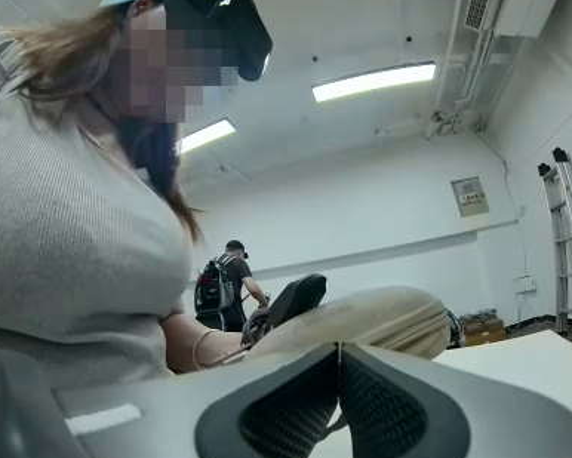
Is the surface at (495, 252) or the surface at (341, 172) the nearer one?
The surface at (495, 252)
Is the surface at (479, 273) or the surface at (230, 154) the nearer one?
The surface at (479, 273)
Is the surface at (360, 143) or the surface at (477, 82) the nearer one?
The surface at (477, 82)
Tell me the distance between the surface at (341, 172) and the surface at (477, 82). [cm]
210 cm
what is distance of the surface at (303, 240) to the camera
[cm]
308 cm
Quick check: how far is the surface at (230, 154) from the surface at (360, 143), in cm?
196 cm
